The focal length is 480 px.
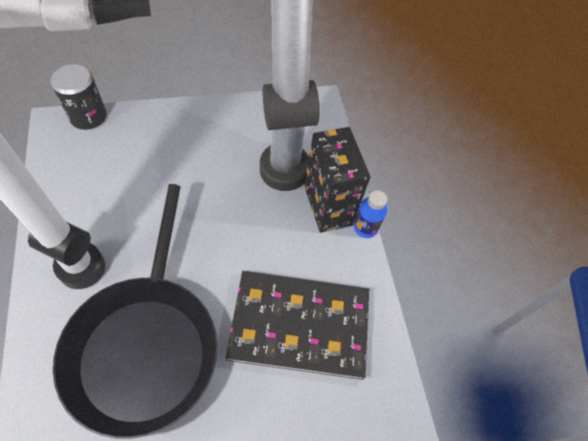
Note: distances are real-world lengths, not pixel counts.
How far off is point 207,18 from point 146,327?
6.109 feet

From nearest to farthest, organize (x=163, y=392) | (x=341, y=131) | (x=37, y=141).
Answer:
(x=163, y=392) → (x=341, y=131) → (x=37, y=141)

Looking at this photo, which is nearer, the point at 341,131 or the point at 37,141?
the point at 341,131

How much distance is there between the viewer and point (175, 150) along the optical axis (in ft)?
3.17

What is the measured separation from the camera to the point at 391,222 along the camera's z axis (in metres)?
1.80

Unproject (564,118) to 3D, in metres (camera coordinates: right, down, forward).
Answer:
(1.184, -0.448, 2.122)

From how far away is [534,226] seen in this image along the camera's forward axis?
6.028 ft

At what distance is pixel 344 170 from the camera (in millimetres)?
767

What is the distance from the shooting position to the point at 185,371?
2.482ft

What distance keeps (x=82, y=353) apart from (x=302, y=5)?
61.3 centimetres

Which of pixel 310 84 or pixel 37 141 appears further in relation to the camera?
pixel 37 141

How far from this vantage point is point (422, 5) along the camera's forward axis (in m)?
2.43

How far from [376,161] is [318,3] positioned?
0.96m

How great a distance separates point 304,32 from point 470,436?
1.31 m

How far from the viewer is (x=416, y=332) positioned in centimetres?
160.3

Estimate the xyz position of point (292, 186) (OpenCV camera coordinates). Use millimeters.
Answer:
(-3, -64, 923)

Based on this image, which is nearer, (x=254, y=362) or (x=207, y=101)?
(x=254, y=362)

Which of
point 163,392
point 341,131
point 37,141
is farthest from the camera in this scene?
point 37,141

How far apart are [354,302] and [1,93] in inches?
72.59

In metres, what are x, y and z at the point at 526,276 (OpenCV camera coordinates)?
(0.833, 0.199, 1.733)

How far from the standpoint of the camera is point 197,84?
206.2 centimetres

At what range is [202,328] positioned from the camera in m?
0.78

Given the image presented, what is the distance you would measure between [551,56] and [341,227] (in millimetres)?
1981
